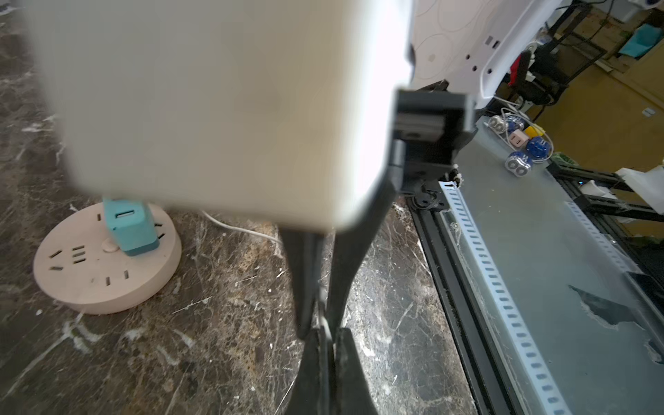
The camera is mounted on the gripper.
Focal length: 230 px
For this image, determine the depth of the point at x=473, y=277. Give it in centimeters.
35.0 cm
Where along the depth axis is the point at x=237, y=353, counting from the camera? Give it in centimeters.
22.0 cm
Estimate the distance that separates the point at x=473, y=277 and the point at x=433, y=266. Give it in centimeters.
6.4 cm
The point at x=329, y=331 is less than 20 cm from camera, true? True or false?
true
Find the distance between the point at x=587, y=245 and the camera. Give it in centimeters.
49.0 cm
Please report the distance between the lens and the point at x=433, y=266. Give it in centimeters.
34.6 cm
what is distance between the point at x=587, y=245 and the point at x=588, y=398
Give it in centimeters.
32.8 cm
